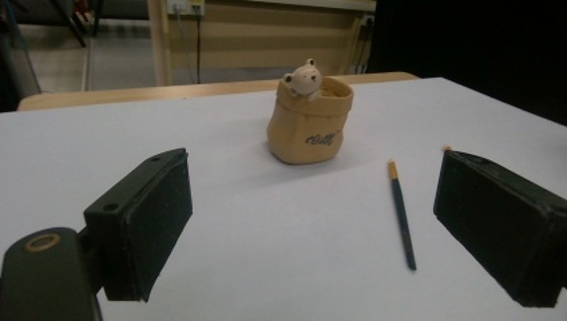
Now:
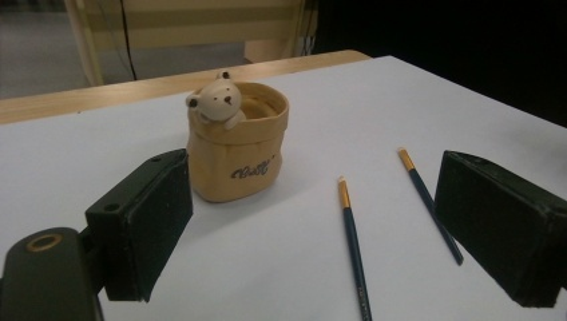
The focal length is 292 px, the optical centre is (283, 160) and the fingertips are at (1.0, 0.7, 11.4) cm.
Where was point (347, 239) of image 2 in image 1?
[394, 198]
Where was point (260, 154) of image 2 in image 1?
[328, 127]
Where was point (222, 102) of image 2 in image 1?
[309, 79]
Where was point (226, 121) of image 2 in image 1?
[309, 95]
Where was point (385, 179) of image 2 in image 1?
[429, 166]
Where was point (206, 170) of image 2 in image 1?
[286, 135]
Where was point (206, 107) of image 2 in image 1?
[297, 83]
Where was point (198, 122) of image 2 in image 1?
[287, 96]
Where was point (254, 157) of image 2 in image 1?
[324, 128]
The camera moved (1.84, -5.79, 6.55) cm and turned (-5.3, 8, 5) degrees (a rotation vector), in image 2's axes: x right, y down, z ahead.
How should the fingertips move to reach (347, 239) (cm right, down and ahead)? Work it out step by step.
Same point in image 1: (394, 198)
Lens distortion: small
Without the rotation = (394, 198) rotated by (5.3, -8, -5) degrees = (350, 162)
Disparity in y = 162 - 239 = -77 px
Pixels from centre = 162 - 160 = 2 px
Depth = (focal length × move down - pixels from centre × move ahead) / disparity = (292 × (-5.79) - 2 × 6.55) / (-77) = (-1690.68 - 13.1) / (-77) = -1703.78 / (-77) = 22.1 cm
Right of the camera = (x - centre x) × depth / focal length = (347 - 283) × 22.1 / 292 = 4.8 cm
Down from the camera = (y - centre y) × depth / focal length = (239 - 160) × 22.1 / 292 = 6.0 cm
From the fingertips = (right, down, depth) - fingertips = (4.8, 6.0, 22.1) - (1.0, 0.7, 11.4) = (3.8, 5.3, 10.7) cm
Would closing now pinch that exact spot? no
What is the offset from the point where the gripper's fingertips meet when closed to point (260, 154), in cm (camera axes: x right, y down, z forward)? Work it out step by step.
Same point in image 1: (328, 127)
Lens distortion: small
Without the rotation = (328, 127) rotated by (5.3, -8, -5) degrees = (283, 98)
Disparity in y = 98 - 154 = -56 px
Pixels from centre = 98 - 160 = -62 px
Depth = (focal length × move down - pixels from centre × move ahead) / disparity = (292 × (-5.79) - (-62) × 6.55) / (-56) = (-1690.68 - (-406.1)) / (-56) = -1284.58 / (-56) = 22.9 cm
Right of the camera = (x - centre x) × depth / focal length = (260 - 283) × 22.9 / 292 = -1.8 cm
Down from the camera = (y - centre y) × depth / focal length = (154 - 160) × 22.9 / 292 = -0.5 cm
From the fingertips = (right, down, depth) - fingertips = (-1.8, -0.5, 22.9) - (1.0, 0.7, 11.4) = (-2.8, -1.2, 11.5) cm
Would closing now pinch that exact spot? no
